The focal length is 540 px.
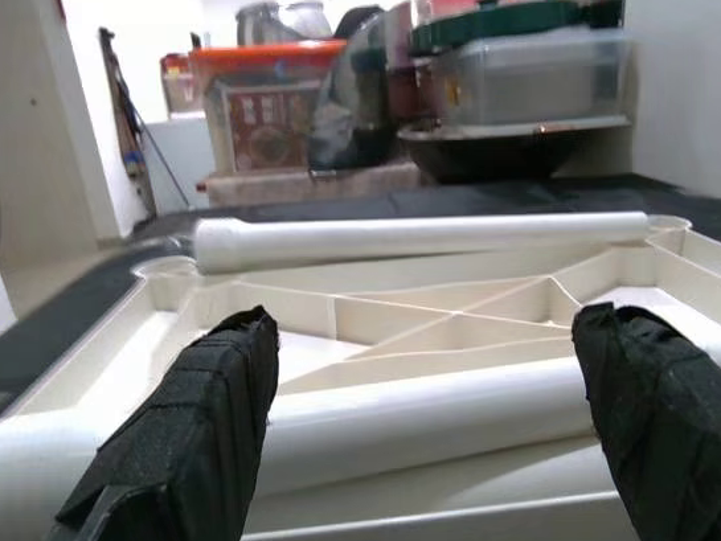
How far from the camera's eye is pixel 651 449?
7.5cm

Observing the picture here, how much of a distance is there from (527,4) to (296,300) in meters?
0.734

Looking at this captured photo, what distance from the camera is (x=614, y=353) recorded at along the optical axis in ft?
0.283

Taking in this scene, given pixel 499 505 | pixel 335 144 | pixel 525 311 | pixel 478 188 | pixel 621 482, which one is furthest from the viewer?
pixel 335 144

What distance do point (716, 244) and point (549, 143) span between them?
50.6cm

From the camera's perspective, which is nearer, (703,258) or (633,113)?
(703,258)

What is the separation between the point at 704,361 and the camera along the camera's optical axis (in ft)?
0.250

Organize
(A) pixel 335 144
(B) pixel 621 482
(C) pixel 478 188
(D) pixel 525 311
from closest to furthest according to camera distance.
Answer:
1. (B) pixel 621 482
2. (D) pixel 525 311
3. (C) pixel 478 188
4. (A) pixel 335 144

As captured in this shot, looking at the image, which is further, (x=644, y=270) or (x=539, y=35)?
(x=539, y=35)

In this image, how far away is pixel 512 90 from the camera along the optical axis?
34.96 inches

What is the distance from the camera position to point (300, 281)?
46.9 centimetres

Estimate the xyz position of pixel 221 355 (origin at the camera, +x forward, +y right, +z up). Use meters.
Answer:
(0.085, -0.022, -0.013)

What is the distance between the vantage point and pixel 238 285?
0.463 m

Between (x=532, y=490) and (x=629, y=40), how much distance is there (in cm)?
91.9

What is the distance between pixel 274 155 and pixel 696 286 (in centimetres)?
103.3

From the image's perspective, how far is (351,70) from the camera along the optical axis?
1.239 m

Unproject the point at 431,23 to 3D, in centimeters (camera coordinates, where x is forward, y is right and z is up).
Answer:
(96.5, 13.1, 45.1)

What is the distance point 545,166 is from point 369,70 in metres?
0.528

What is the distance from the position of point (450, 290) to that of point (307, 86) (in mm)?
948

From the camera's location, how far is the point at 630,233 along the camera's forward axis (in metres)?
0.455

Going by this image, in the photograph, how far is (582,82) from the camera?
0.897 m

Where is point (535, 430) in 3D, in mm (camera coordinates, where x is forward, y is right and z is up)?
(191, 64, -58)

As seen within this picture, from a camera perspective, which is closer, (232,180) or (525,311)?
(525,311)
